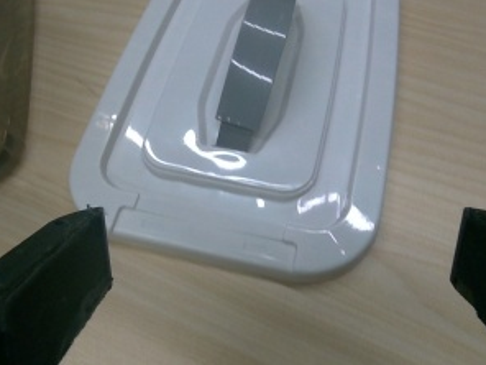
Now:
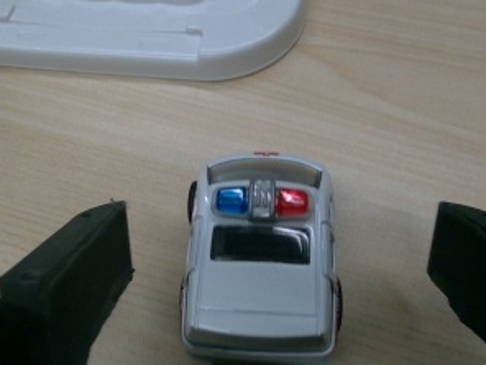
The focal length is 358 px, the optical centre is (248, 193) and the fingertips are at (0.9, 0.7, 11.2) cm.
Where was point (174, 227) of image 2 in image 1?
out of view
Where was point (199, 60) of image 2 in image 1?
[293, 272]
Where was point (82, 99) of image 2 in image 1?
[191, 286]
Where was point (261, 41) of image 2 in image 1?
[344, 264]
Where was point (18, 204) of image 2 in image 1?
out of view
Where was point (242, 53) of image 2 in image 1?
[328, 271]
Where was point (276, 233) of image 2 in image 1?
out of view
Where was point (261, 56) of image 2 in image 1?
[343, 269]
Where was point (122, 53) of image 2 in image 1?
[229, 255]
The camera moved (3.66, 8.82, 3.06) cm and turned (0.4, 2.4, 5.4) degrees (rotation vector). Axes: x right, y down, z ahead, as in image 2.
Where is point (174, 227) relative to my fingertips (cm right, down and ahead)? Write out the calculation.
Same point in image 1: out of view, so can't triangulate
Estimated depth ~ 12.0 cm
Right of the camera = (x - centre x) * depth / focal length = (174 - 248) * 12.0 / 358 = -2.5 cm
Down from the camera = (y - centre y) * depth / focal length = (227 - 193) * 12.0 / 358 = 1.1 cm
Offset = (right, down, depth) - fingertips = (-2.5, 1.1, 12.0) - (0.9, 0.7, 11.2) = (-3.4, 0.4, 0.8) cm
Would closing now pinch that exact spot? maybe
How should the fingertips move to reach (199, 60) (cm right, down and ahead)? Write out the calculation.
Same point in image 1: (293, 272)
Lens distortion: small
Corrected for the turn = (293, 272) rotated by (-0.4, -2.4, -5.4) degrees = (285, 270)
Disparity in y = 270 - 60 = 210 px
Pixels from centre = 270 - 193 = 77 px
Depth = (focal length * move down - pixels from centre * move ahead) / disparity = (358 * 8.82 - 77 * 3.06) / 210 = (3157.56 - 235.62) / 210 = 2921.94 / 210 = 13.9 cm
Right of the camera = (x - centre x) * depth / focal length = (199 - 248) * 13.9 / 358 = -1.9 cm
Down from the camera = (y - centre y) * depth / focal length = (60 - 193) * 13.9 / 358 = -5.2 cm
Offset = (right, down, depth) - fingertips = (-1.9, -5.2, 13.9) - (0.9, 0.7, 11.2) = (-2.8, -5.9, 2.7) cm
Would closing now pinch that exact spot? no
